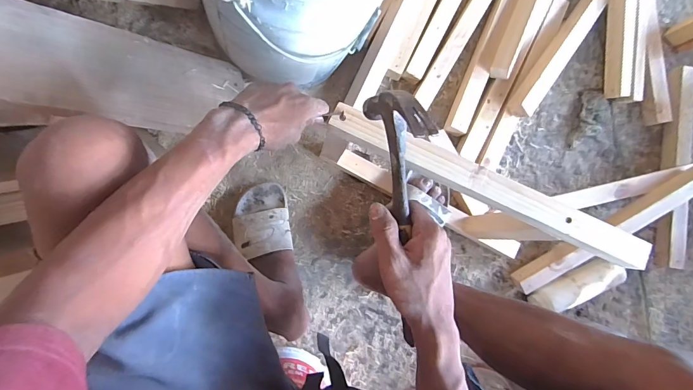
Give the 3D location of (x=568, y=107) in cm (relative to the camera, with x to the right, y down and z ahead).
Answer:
(47.2, -18.7, 83.3)

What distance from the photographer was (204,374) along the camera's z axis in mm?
379

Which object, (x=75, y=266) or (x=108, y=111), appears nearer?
(x=75, y=266)

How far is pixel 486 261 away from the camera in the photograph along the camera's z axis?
0.79 metres

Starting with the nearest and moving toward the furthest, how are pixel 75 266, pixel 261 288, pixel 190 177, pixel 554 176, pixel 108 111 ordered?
pixel 75 266 < pixel 190 177 < pixel 108 111 < pixel 261 288 < pixel 554 176

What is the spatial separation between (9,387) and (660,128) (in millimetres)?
1142

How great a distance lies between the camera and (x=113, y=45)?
20.75 inches

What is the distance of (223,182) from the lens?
0.70 m

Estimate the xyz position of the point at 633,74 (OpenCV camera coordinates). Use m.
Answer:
(0.595, -0.251, 0.820)

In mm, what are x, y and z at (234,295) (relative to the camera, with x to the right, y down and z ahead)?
(-130, 116, 425)

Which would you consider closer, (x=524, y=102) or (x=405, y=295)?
(x=405, y=295)

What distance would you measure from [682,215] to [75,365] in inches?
41.52

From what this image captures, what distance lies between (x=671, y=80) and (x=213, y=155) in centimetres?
98.8

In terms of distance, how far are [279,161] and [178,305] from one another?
399 mm

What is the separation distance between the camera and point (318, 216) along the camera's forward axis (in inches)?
28.84

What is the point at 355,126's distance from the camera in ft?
1.62

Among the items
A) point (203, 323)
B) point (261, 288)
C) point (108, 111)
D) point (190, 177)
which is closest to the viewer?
point (190, 177)

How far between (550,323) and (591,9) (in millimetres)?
671

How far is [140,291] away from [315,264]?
0.44 meters

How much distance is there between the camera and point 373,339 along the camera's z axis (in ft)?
2.42

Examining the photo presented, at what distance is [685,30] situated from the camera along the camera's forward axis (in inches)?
34.11

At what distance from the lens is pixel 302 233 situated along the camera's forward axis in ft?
2.36

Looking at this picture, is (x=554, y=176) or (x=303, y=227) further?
(x=554, y=176)
